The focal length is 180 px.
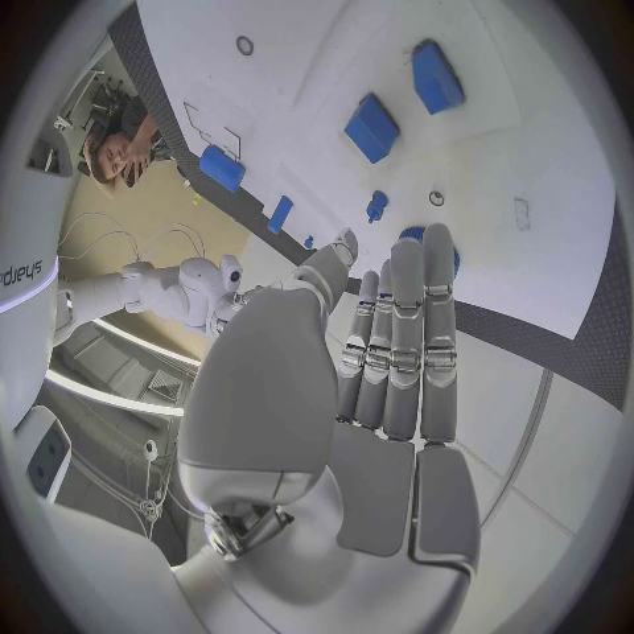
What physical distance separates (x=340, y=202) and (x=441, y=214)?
98 millimetres

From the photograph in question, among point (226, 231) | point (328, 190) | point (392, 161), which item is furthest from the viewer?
point (226, 231)

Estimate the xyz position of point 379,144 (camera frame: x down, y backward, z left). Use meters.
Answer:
(-0.064, -0.065, -0.027)

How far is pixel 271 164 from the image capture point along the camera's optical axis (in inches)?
6.47

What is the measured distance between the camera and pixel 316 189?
167 millimetres

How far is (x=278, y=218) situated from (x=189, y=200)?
2558 mm

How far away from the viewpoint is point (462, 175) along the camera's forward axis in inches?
2.64

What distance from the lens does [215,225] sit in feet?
6.589

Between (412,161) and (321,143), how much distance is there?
0.212 ft

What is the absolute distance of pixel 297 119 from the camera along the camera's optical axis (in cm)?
9.6

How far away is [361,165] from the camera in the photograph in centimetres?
10.8

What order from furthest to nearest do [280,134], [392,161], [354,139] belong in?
1. [280,134]
2. [392,161]
3. [354,139]

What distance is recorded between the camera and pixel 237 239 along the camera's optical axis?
1.958m

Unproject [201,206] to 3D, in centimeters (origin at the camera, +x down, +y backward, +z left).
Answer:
(-118.7, -190.3, 155.9)

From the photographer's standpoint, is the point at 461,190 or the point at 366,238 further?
the point at 366,238

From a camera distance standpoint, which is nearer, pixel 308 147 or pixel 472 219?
pixel 472 219

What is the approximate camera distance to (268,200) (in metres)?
0.247

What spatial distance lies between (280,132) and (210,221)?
8.236ft

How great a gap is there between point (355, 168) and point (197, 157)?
1.086ft

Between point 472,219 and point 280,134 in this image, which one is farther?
point 280,134

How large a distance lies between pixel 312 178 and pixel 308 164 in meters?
0.016

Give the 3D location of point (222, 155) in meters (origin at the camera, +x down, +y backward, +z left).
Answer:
(-0.169, -0.176, 0.125)

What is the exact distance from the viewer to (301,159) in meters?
0.135
